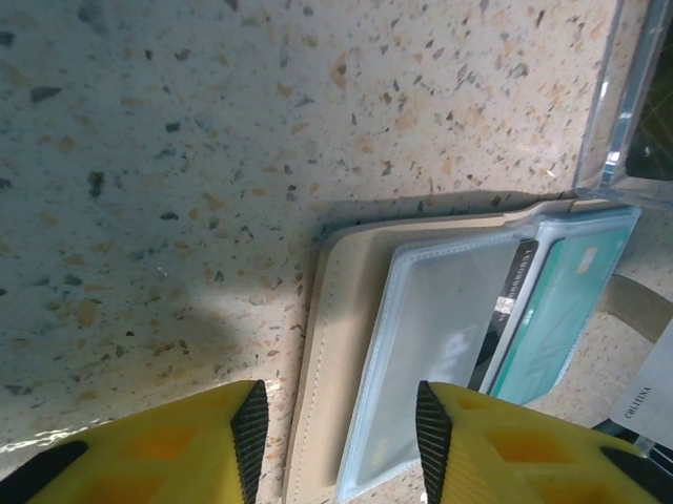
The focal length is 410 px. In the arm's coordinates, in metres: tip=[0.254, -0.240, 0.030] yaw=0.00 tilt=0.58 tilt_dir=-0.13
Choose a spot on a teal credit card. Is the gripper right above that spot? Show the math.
Teal credit card: pixel (580, 263)
Spot straight below the gripper: (306, 355)
Error right in the picture ≈ 0.108 m
Error up in the picture ≈ -0.003 m
Picture right, in the arm's axes = (cos(yaw), sin(yaw)) = (cos(0.00), sin(0.00)) = (1.000, 0.000)
Picture up, in the arm's axes = (-sin(yaw), cos(yaw)) = (0.000, 1.000)
Move = error right × picture right + error up × picture up = 0.108 × (1.000, 0.000) + (-0.003) × (0.000, 1.000) = (0.108, -0.003) m
Target = tip + move = (0.254, -0.240) + (0.108, -0.003) = (0.362, -0.243) m
Length of the move = √(0.108² + (-0.003)²) = 0.108 m
Lined up (within 0.02 m)? 0.108 ≥ 0.02, so no
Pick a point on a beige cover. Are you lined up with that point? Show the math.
Beige cover: pixel (353, 261)
Spot straight below the gripper: (306, 355)
Error right in the picture ≈ 0.014 m
Error up in the picture ≈ 0.024 m
Picture right, in the arm's axes = (cos(yaw), sin(yaw)) = (cos(0.00), sin(0.00)) = (1.000, 0.000)
Picture up, in the arm's axes = (-sin(yaw), cos(yaw)) = (0.000, 1.000)
Move = error right × picture right + error up × picture up = 0.014 × (1.000, 0.000) + 0.024 × (0.000, 1.000) = (0.014, 0.024) m
Target = tip + move = (0.254, -0.240) + (0.014, 0.024) = (0.268, -0.216) m
Length of the move = √(0.014² + 0.024²) = 0.028 m
Lined up (within 0.02 m)? 0.028 ≥ 0.02, so no
